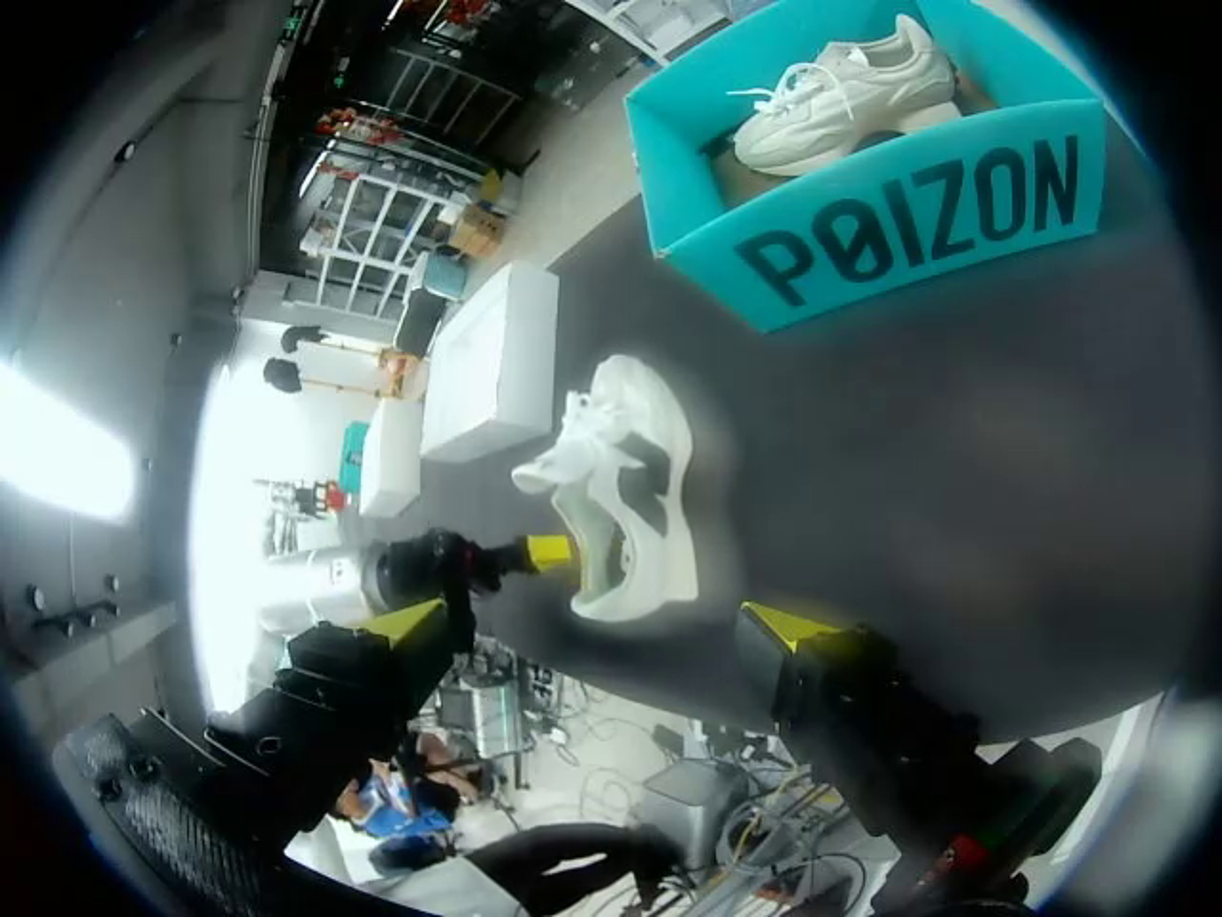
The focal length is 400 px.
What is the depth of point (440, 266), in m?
3.30
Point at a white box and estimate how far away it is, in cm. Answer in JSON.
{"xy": [493, 354], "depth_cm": 59.1}
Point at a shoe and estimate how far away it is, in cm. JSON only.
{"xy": [613, 469], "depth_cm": 37.8}
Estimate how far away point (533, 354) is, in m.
0.61
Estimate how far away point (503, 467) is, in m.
0.73
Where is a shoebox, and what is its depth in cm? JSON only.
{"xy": [808, 230], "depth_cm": 21.4}
